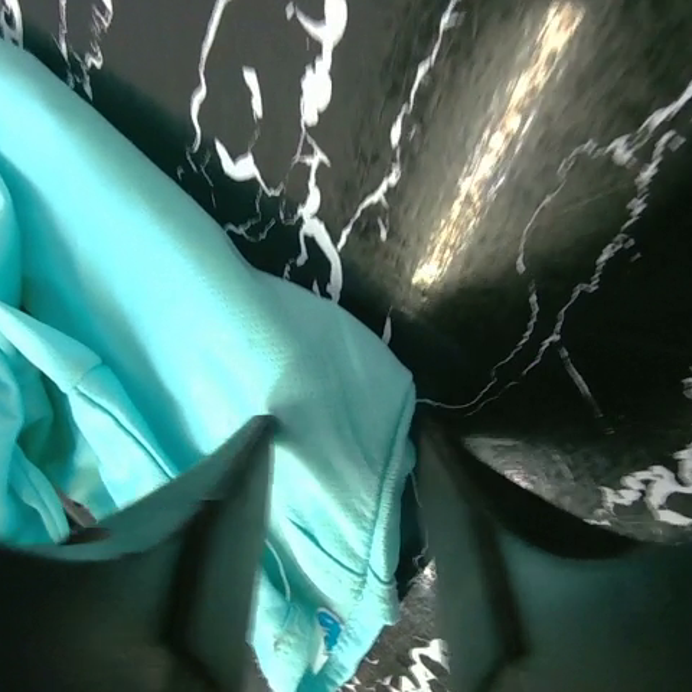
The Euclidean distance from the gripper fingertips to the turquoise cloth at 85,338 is 10.9 cm.
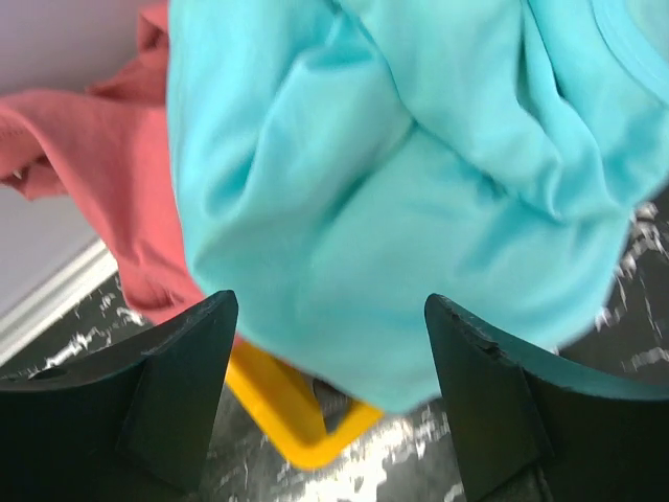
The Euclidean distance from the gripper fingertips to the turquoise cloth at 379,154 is 7.9 cm.
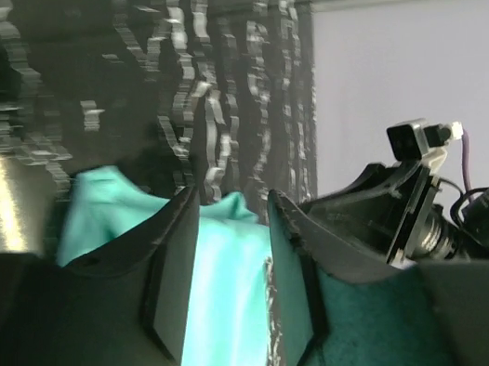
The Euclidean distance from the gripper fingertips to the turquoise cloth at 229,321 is 19.3 cm.
